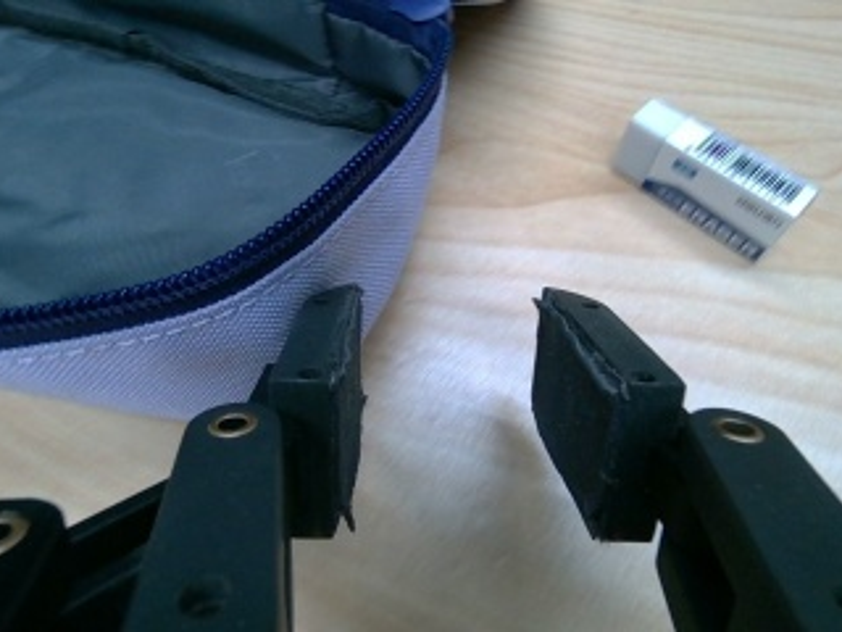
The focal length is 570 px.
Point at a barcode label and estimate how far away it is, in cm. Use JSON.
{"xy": [717, 151], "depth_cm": 13.2}
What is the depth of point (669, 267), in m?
0.139
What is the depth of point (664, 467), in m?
0.070
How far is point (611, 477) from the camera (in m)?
0.071
